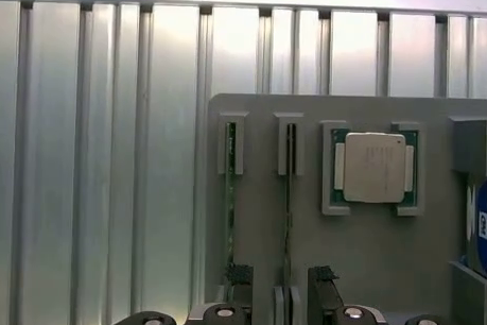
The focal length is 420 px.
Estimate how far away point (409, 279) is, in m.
0.27
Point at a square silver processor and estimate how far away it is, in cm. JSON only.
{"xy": [372, 155], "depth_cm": 25.8}
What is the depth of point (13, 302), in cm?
27.2
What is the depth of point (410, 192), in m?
0.26
